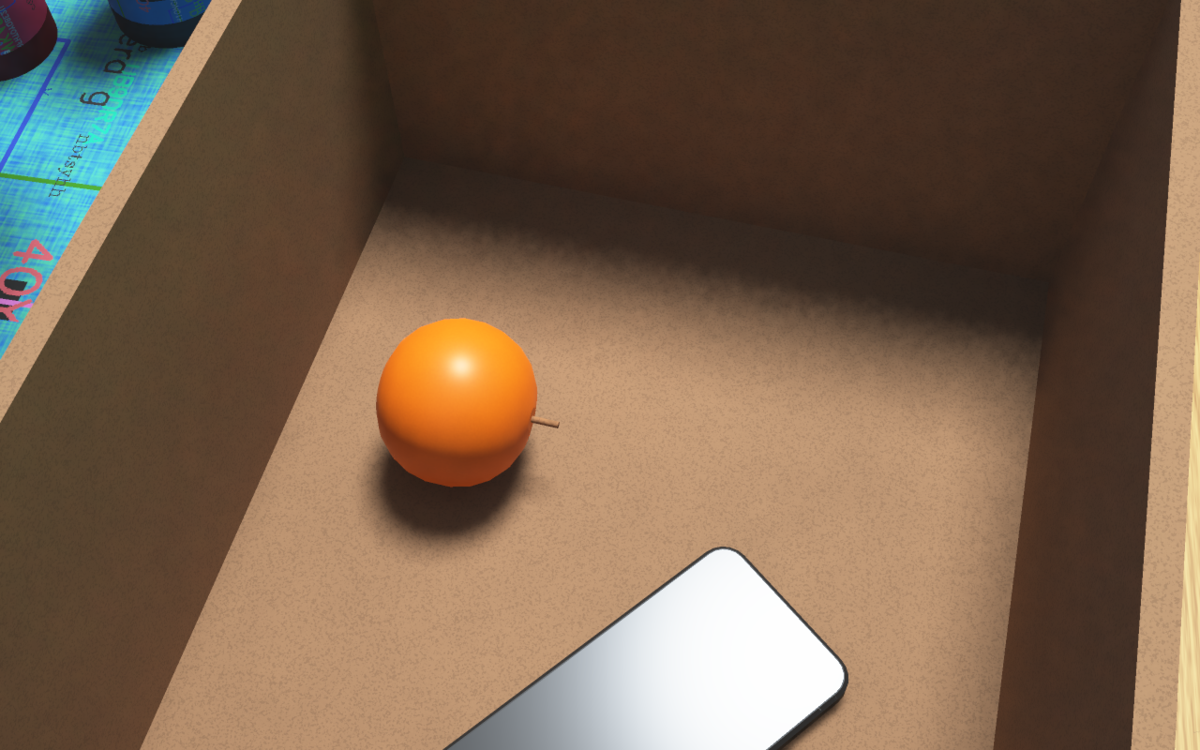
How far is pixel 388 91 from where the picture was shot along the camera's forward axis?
0.583 meters

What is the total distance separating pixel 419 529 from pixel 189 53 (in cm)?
19.2

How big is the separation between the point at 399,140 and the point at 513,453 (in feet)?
0.579

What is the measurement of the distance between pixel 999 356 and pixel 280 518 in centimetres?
28.8

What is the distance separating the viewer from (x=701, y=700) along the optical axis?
477 millimetres

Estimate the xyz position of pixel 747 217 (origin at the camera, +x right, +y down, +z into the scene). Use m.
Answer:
(0.063, -0.067, 0.594)

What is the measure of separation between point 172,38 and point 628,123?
24.0 cm

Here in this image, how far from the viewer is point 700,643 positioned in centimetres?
48.8

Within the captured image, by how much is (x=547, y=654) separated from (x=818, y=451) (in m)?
0.131

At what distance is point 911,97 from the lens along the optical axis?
0.512m

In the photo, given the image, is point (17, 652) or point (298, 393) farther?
point (298, 393)

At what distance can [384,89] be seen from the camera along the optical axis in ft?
1.898

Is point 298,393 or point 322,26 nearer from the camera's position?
point 322,26

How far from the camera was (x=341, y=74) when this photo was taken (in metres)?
0.530

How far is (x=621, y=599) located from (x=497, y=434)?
7.6 cm

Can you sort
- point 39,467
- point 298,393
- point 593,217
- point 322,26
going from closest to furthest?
point 39,467, point 322,26, point 298,393, point 593,217

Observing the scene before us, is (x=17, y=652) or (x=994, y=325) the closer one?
(x=17, y=652)

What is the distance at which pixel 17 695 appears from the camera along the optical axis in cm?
39.3

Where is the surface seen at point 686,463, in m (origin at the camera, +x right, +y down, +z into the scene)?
(0.033, 0.034, 0.536)

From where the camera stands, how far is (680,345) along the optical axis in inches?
22.23

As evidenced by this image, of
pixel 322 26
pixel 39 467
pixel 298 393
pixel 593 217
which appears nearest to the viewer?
pixel 39 467

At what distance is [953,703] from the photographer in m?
0.483

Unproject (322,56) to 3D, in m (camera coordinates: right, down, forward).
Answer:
(-0.101, -0.115, 0.508)
